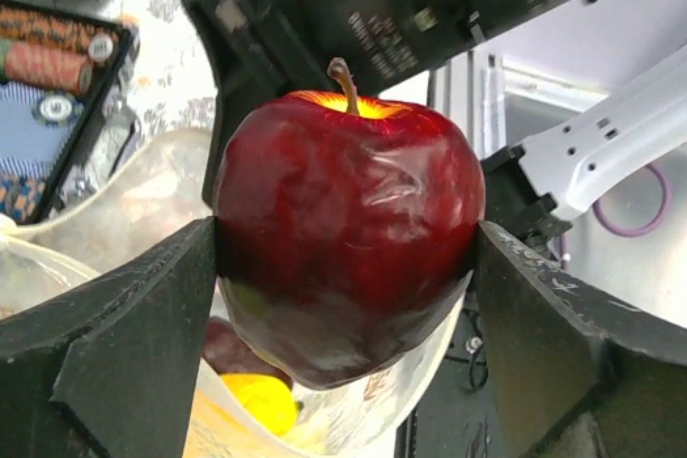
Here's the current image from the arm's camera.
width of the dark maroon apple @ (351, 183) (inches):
3
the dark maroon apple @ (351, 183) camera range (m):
0.12
